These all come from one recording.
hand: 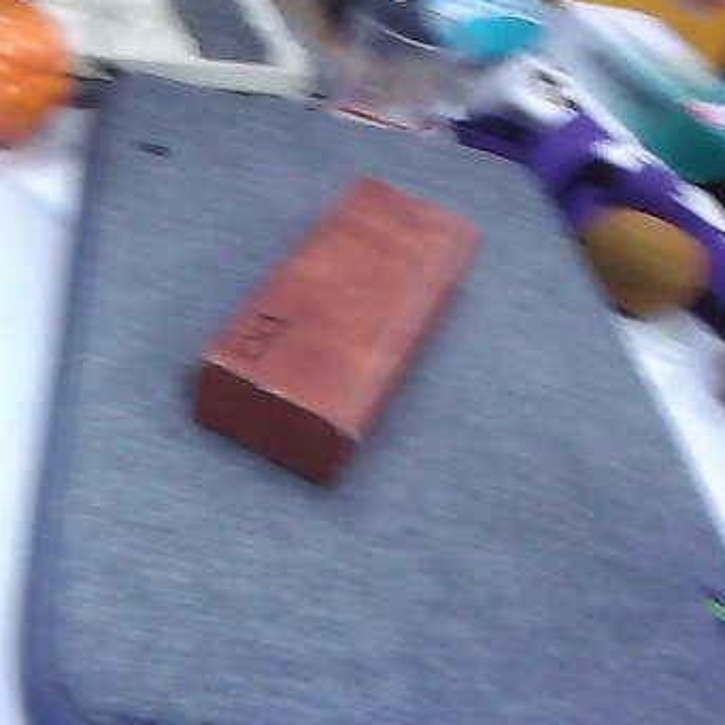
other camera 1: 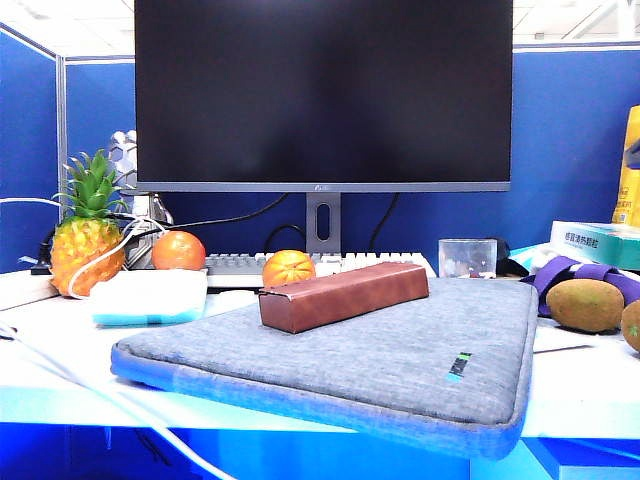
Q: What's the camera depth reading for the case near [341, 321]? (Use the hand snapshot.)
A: 15 in
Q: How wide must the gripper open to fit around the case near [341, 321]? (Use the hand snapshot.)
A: 3 in
